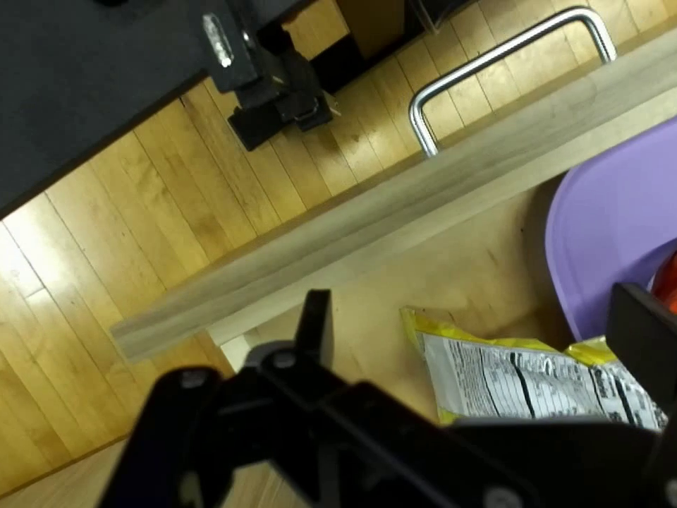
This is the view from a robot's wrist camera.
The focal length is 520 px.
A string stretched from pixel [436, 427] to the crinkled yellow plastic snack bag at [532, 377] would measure 20 cm.
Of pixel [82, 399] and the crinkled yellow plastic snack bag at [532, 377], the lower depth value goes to the crinkled yellow plastic snack bag at [532, 377].
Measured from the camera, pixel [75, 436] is 128 cm away.
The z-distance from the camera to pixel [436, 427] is 9 cm.
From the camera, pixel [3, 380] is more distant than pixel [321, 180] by 18 cm.
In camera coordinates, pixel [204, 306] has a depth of 23 cm.
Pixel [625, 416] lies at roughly 23 cm from the camera.
